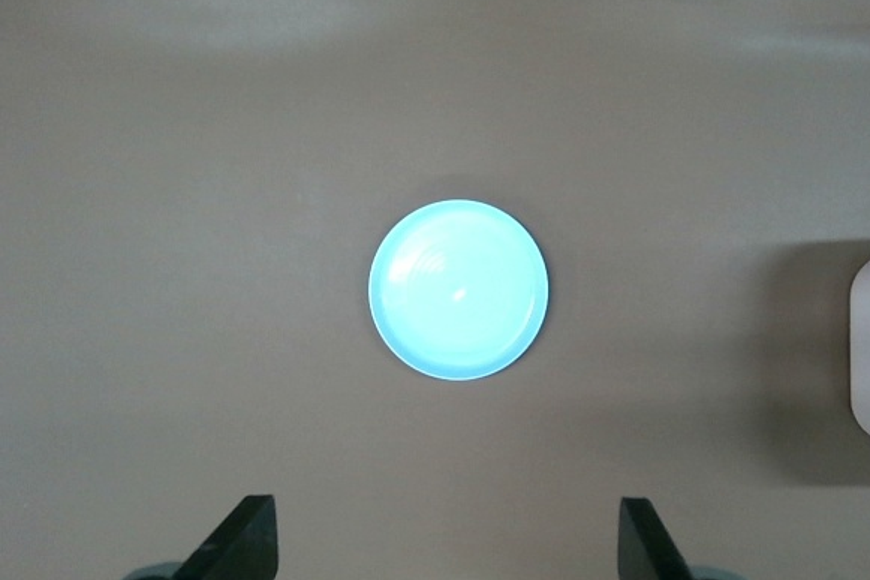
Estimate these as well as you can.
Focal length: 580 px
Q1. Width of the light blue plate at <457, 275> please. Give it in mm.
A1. 185mm.

